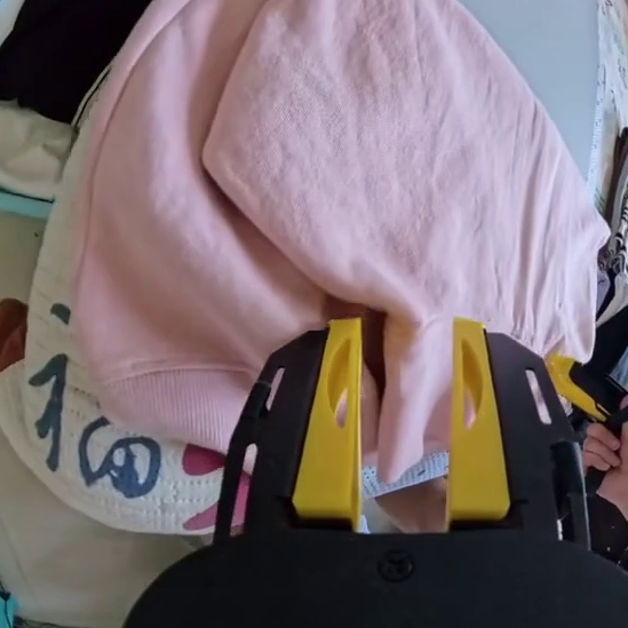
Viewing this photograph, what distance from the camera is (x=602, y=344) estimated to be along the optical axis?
399 mm

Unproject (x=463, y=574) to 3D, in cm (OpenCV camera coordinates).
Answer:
(2.2, 4.5, 3.9)

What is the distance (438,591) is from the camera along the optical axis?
38 mm

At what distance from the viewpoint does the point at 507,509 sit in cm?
5.2

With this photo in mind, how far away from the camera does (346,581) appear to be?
0.044m

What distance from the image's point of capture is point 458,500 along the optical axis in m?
0.057

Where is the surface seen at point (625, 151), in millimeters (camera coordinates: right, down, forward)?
(665, -385, 428)

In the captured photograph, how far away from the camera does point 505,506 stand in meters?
0.053

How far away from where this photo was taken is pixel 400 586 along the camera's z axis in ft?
0.134

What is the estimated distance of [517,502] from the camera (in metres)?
0.052

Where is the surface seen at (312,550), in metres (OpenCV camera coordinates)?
(-0.003, 0.043, 0.050)

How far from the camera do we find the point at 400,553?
0.046 metres
